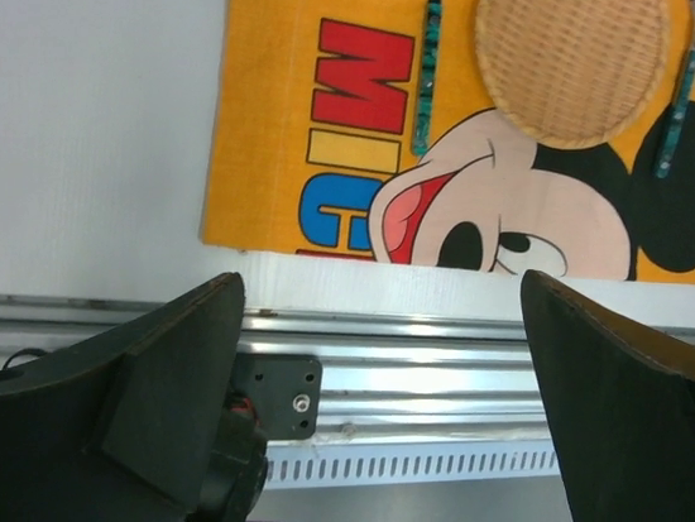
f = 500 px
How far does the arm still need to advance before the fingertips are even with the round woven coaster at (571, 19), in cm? 31.2 cm.
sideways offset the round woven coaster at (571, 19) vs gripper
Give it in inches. 6.2 in to the right.
